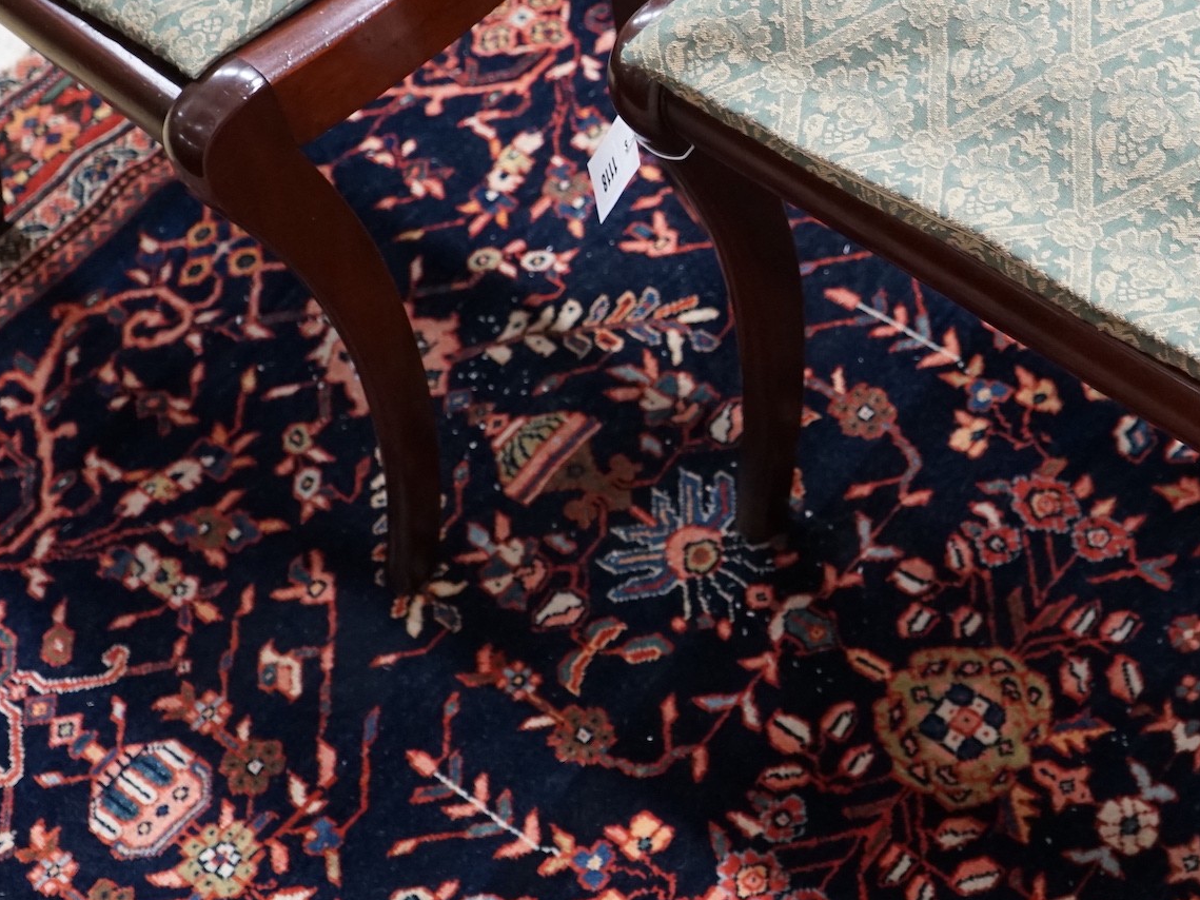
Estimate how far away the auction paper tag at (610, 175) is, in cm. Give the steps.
Opposite edges: (616, 118), (605, 220)
Real size ≈ 6.8 cm
Apparent size = √((616 − 605)² + (220 − 118)²) = 103 px
Focal length ≈ 2020 px
Distance = focal length × real size / apparent size = 2020 × 6.8 / 103 = 133.4 cm
